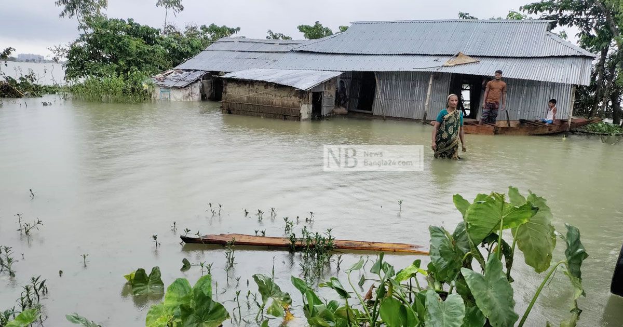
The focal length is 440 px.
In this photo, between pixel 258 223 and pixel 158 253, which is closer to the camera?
pixel 158 253

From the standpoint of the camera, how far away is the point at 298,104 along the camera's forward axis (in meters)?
13.4

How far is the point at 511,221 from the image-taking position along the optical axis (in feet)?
8.10

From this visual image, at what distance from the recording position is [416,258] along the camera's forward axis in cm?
398

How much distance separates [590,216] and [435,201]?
1775 mm

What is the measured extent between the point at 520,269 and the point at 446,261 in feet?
4.83

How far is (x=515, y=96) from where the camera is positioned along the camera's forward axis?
42.4 ft

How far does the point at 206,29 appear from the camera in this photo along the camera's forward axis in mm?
26016

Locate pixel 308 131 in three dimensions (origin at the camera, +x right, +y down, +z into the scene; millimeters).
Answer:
(-88, -846, 11484)

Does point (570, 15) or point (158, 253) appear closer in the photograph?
point (158, 253)

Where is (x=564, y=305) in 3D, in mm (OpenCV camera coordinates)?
(1851, 1042, 3221)

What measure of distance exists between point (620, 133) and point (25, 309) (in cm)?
1434

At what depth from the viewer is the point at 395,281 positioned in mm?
2670

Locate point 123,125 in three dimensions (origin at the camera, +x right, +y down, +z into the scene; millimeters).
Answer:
(-4638, -930, 10883)

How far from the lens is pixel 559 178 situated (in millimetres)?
7164

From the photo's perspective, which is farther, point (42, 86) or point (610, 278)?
point (42, 86)

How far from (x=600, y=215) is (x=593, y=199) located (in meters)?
0.78

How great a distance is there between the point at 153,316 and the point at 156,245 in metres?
1.73

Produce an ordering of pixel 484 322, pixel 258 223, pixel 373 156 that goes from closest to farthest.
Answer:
pixel 484 322
pixel 258 223
pixel 373 156

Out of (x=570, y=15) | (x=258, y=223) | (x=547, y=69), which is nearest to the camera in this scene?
(x=258, y=223)

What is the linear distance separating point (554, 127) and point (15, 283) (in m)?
12.2

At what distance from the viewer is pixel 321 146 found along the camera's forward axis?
30.8ft

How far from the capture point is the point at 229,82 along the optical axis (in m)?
14.5
